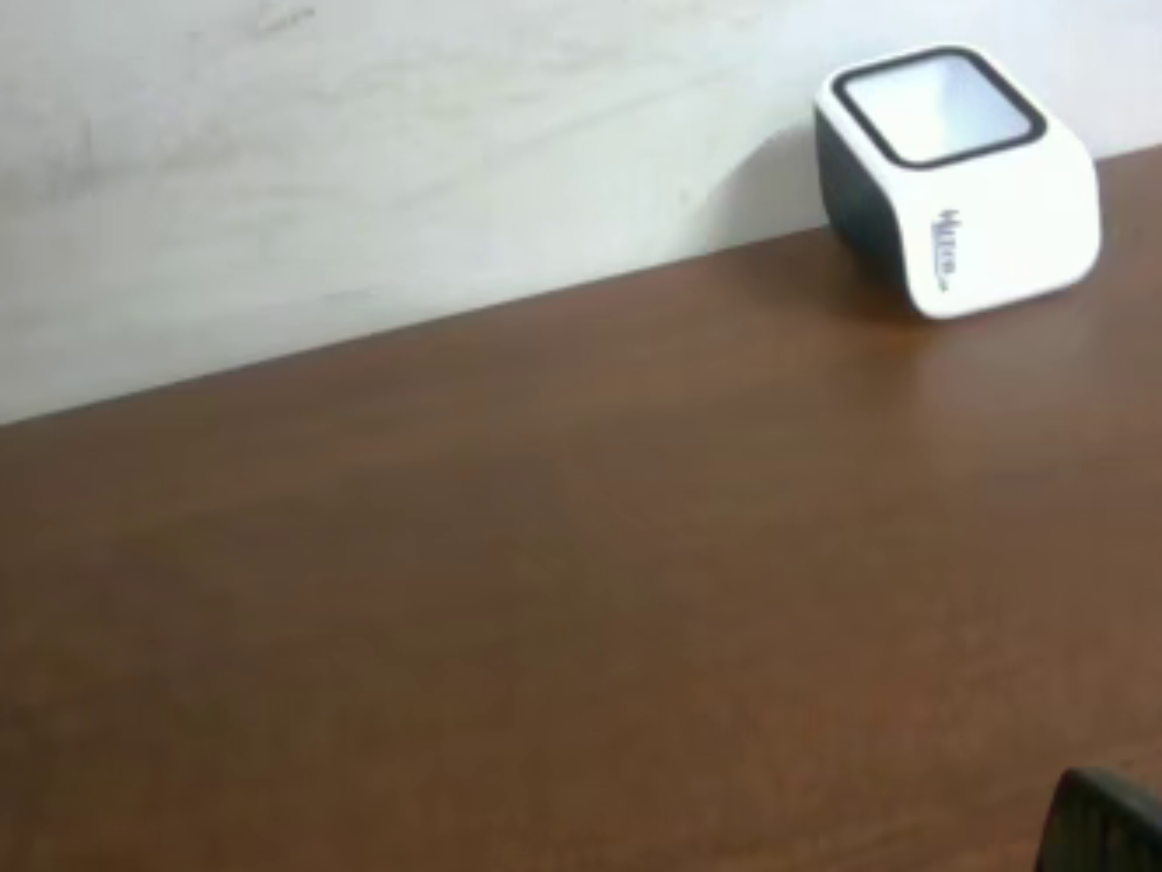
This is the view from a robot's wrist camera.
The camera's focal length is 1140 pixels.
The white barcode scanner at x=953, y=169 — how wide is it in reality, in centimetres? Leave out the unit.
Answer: 11.6
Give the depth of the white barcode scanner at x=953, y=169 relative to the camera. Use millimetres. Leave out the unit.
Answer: 488
